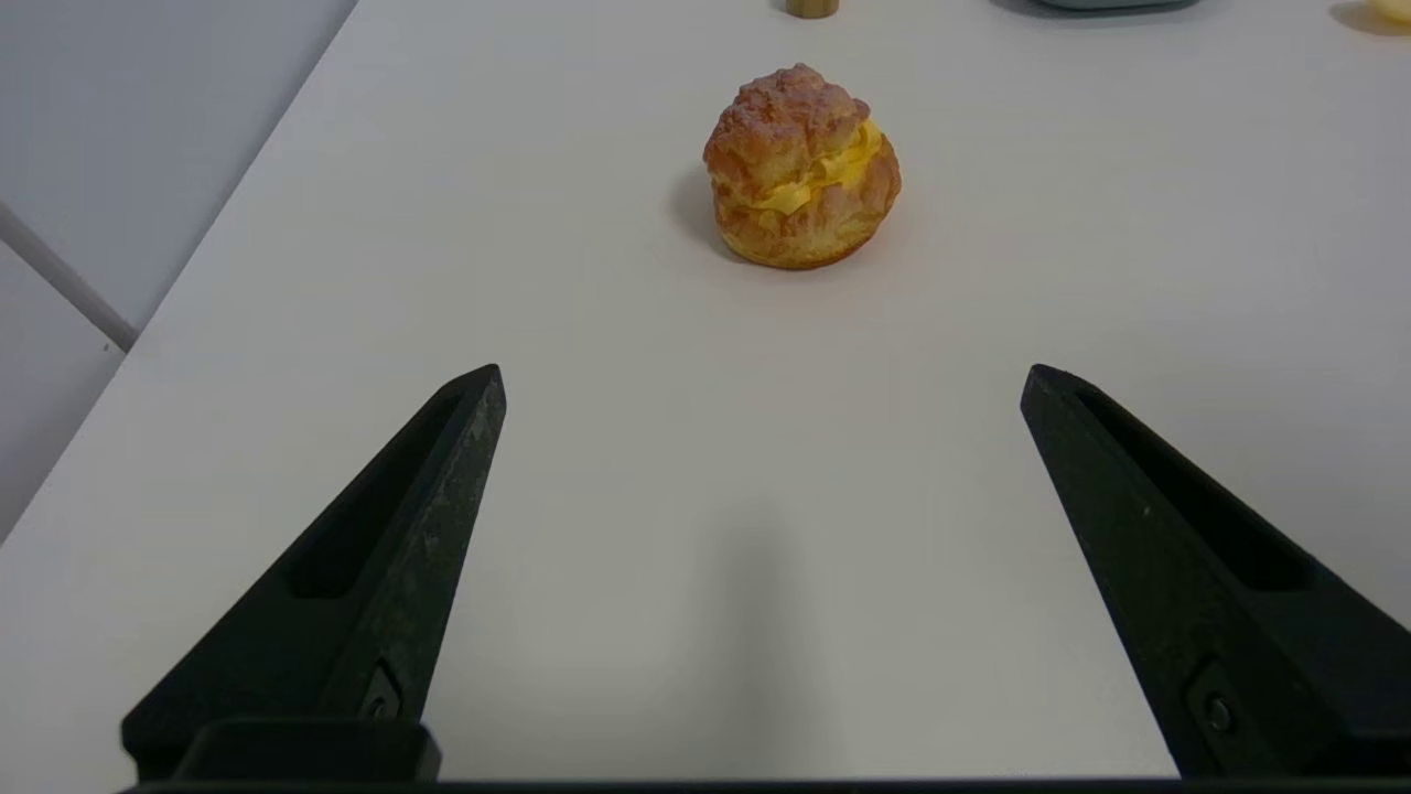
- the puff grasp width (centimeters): 7.5
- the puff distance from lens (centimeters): 26.2
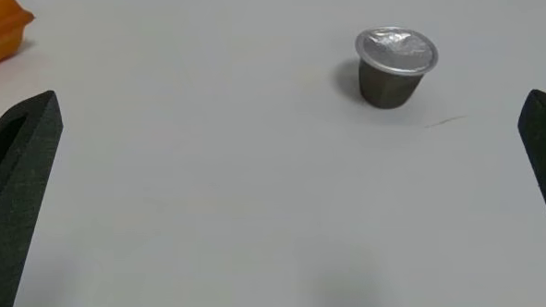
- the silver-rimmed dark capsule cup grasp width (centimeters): 3.5
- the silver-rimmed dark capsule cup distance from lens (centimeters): 26.9
